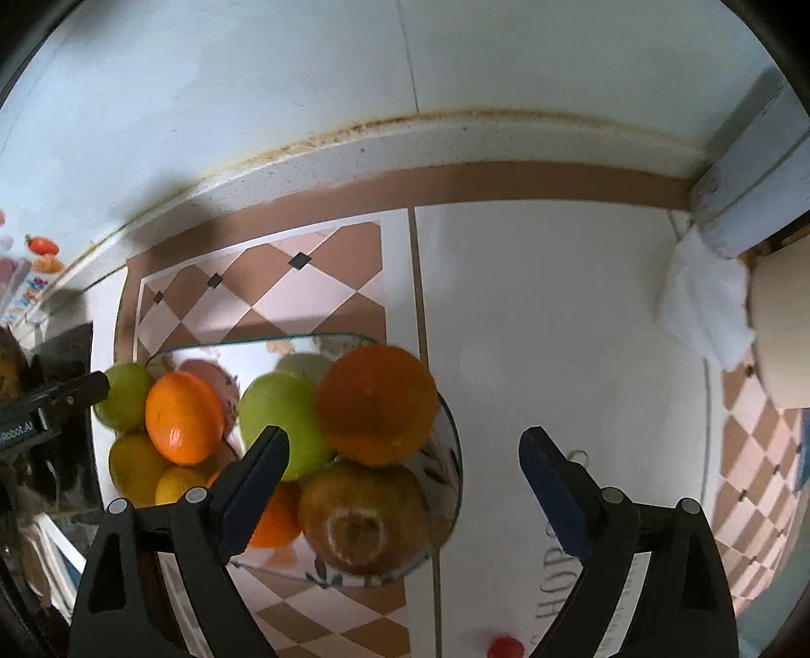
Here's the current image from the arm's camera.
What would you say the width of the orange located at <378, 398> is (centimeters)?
4.9cm

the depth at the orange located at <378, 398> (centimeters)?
11.6cm

